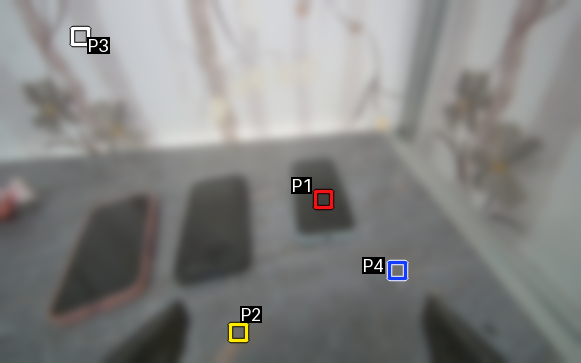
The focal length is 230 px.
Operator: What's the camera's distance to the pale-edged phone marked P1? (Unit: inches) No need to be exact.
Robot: About 12 inches
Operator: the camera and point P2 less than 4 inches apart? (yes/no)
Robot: No
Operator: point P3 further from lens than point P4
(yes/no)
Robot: Yes
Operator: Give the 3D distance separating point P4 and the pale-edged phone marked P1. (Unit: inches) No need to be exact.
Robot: About 5 inches
